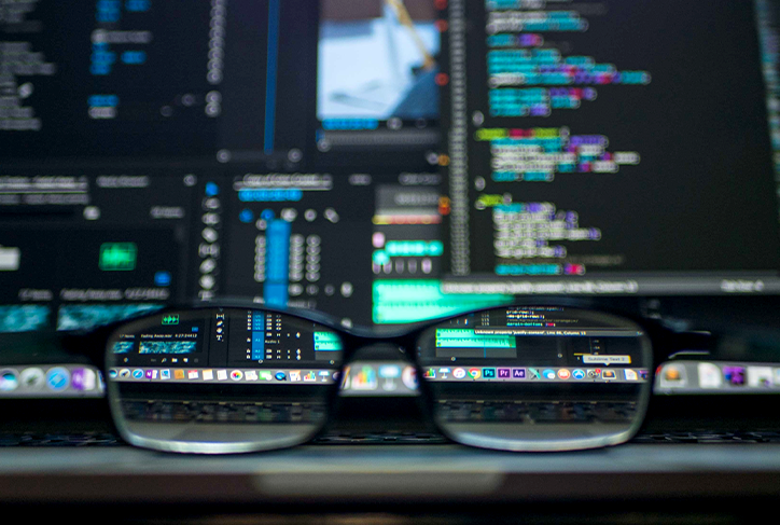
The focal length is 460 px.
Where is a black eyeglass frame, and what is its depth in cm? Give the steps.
Pixel: (364, 340)
Edge pixels: (67, 348), (696, 340)
Size in pixels = √((696 - 67)² + (348 - 340)²) = 629 px
Actual size ≈ 14.1 cm
Distance = focal length × actual size / size in pixels = 460 × 14.1 / 629 = 10.3 cm
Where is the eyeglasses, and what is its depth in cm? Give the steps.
Pixel: (316, 357)
Edge pixels: (109, 378), (652, 374)
Size in pixels = √((652 - 109)² + (378 - 374)²) = 543 px
Actual size ≈ 12.3 cm
Distance = focal length × actual size / size in pixels = 460 × 12.3 / 543 = 10.4 cm
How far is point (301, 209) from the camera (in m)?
0.14
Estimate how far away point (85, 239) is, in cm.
14.0
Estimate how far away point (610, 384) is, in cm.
10.5
